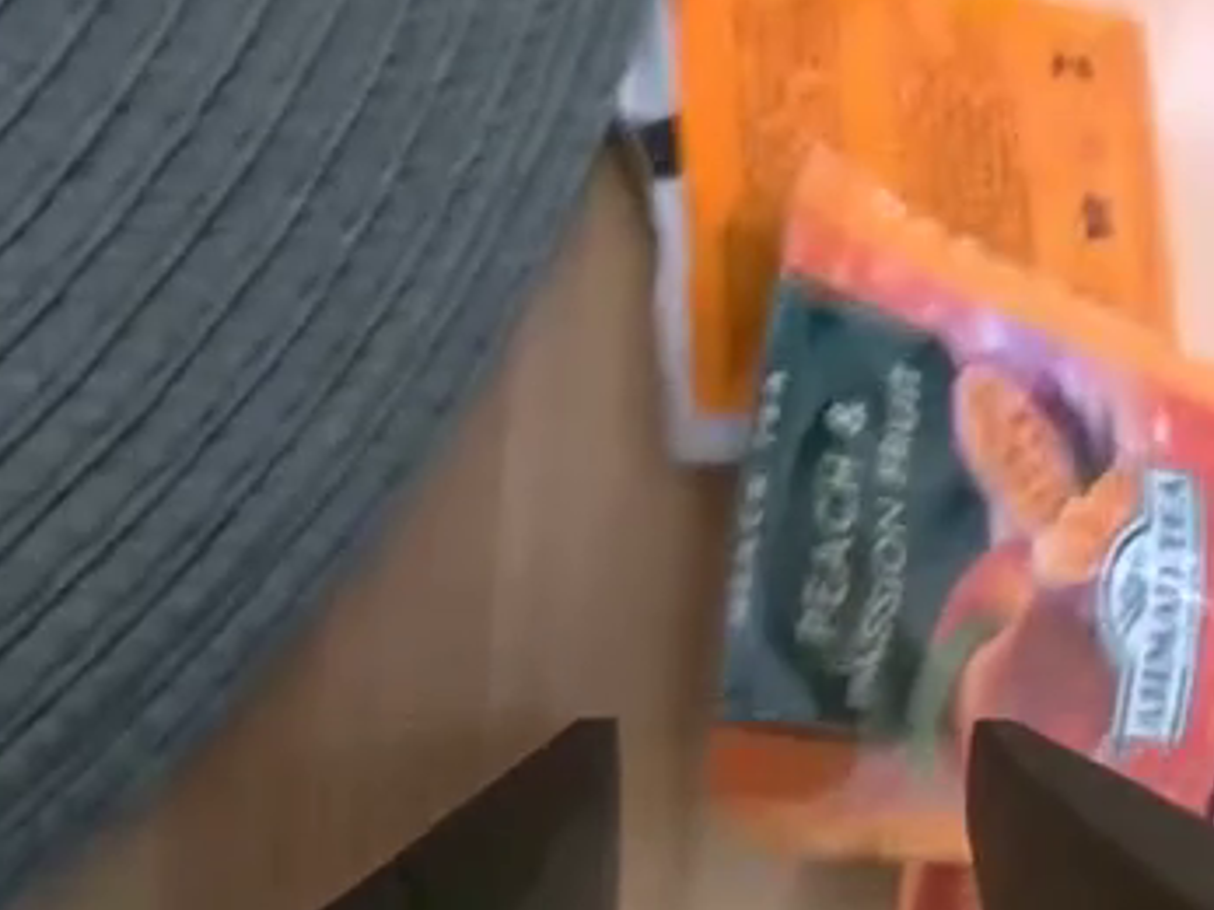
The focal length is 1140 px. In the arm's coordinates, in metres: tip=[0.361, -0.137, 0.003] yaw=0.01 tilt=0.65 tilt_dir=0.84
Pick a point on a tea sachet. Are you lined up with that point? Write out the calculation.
Tea sachet: at (995, 568)
Where the gripper would land, going straight down: (810, 767)
Offset right in the image ≈ 0.023 m
Offset up in the image ≈ 0.020 m
Image right, in the arm's axes = (cos(yaw), sin(yaw)) = (cos(0.01), sin(0.01)) = (1.000, 0.010)
Image up, in the arm's axes = (-sin(yaw), cos(yaw)) = (-0.010, 1.000)
Move = offset right × image right + offset up × image up = 0.023 × (1.000, 0.010) + 0.020 × (-0.010, 1.000) = (0.023, 0.020) m
Target = tip + move = (0.361, -0.137) + (0.023, 0.020) = (0.384, -0.117) m
Distance to move = √(0.023² + 0.020²) = 0.030 m
Lined up (within 0.02 m)? 0.030 ≥ 0.02, so no
